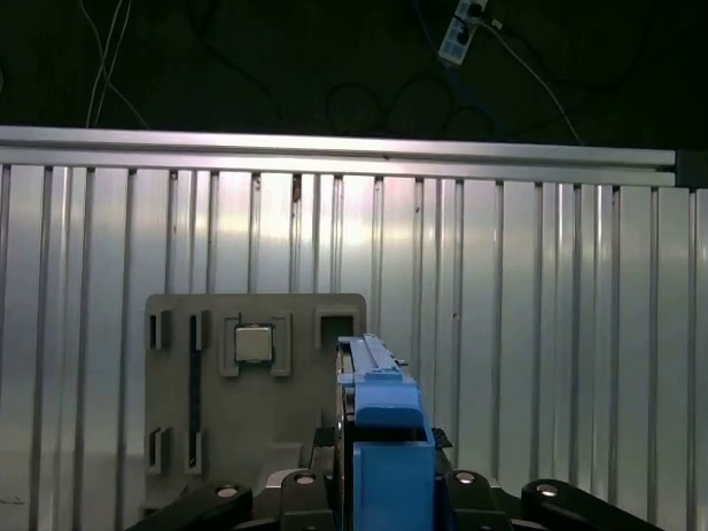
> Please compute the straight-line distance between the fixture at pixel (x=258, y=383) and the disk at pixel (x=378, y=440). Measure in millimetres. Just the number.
322
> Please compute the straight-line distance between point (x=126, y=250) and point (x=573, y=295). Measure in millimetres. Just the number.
438
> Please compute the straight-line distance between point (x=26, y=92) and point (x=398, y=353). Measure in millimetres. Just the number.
1384
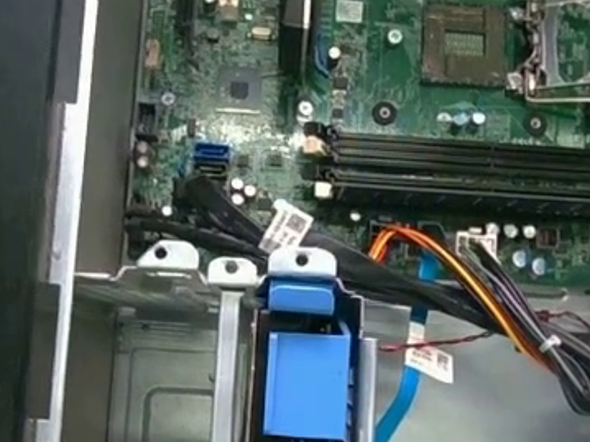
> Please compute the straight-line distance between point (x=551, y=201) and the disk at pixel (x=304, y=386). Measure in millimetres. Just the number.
179
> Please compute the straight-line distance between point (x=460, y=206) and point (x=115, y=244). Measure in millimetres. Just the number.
157
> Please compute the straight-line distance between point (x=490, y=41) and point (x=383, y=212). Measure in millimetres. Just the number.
104
